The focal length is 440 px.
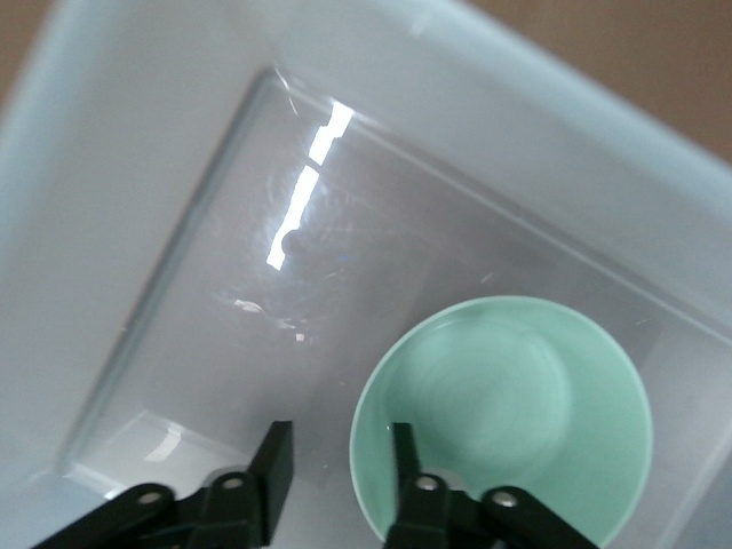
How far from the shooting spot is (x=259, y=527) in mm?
107

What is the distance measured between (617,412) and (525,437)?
0.04 metres

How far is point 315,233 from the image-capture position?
0.21m

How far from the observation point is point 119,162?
0.668 feet

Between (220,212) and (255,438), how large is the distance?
0.11 metres

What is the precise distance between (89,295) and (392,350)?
0.14m

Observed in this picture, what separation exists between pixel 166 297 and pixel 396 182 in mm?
121

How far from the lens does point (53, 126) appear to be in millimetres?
194

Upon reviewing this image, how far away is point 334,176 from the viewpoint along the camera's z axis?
8.04 inches

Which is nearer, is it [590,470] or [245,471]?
[245,471]

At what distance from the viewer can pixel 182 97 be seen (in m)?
0.20

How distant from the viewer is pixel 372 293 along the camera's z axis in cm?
20.8

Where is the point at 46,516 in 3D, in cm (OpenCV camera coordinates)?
(-15.8, 11.6, 21.5)

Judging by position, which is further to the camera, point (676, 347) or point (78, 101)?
point (676, 347)

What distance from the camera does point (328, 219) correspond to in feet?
0.68

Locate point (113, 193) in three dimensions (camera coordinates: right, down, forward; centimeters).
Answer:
(-11.9, -4.0, 20.5)

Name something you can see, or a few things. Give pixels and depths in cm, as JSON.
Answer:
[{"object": "mint-green bowl", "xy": [515, 412], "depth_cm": 21.1}]

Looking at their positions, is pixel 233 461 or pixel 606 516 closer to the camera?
pixel 606 516
